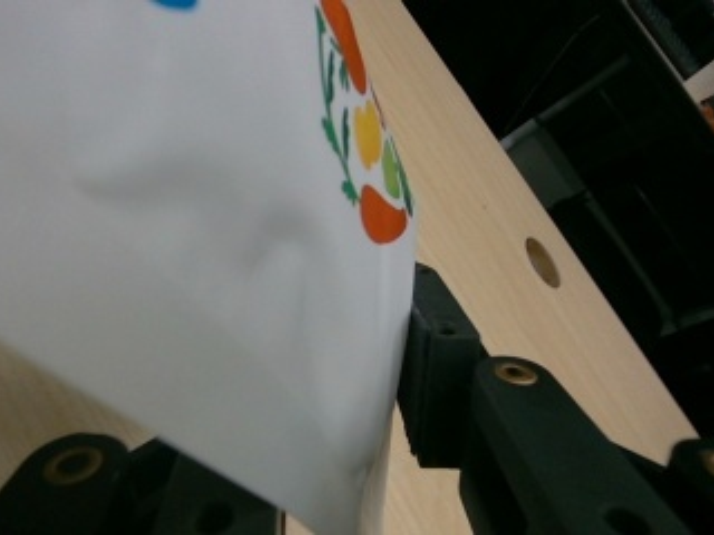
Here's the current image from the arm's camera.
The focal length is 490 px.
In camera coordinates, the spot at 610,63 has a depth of 152.7 cm.
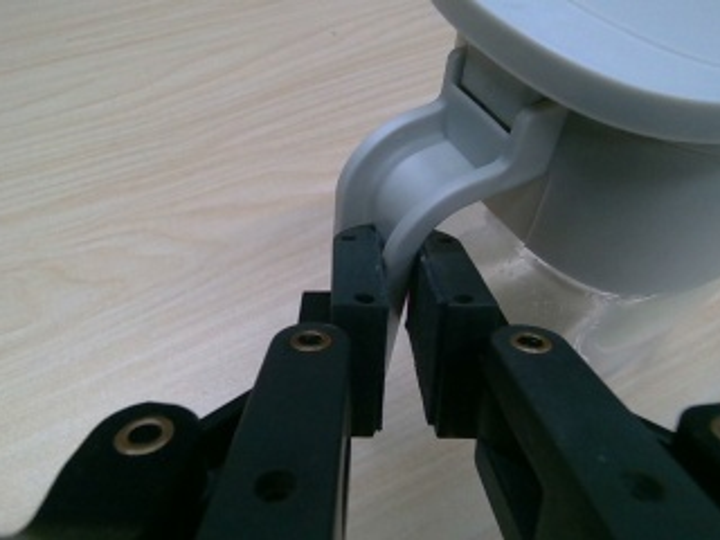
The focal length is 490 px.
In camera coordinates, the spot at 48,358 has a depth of 16.3 cm.
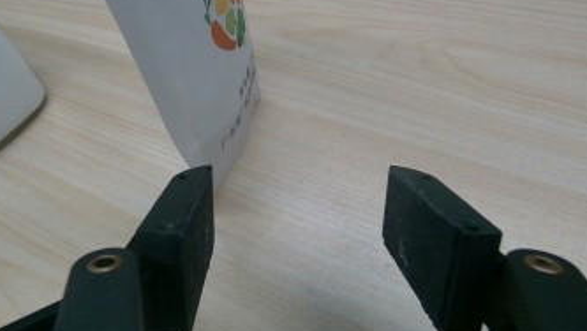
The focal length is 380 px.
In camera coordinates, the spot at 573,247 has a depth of 13.7 cm.
